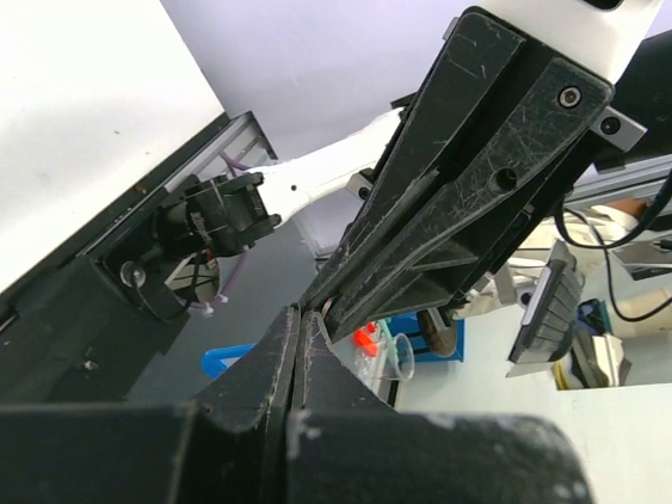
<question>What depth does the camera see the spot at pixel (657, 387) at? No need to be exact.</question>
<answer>roughly 220 centimetres</answer>
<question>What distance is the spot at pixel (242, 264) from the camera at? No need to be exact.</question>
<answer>roughly 66 centimetres</answer>
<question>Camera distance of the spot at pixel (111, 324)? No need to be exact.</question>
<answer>roughly 46 centimetres</answer>
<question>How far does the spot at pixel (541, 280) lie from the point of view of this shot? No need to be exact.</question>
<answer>roughly 61 centimetres</answer>
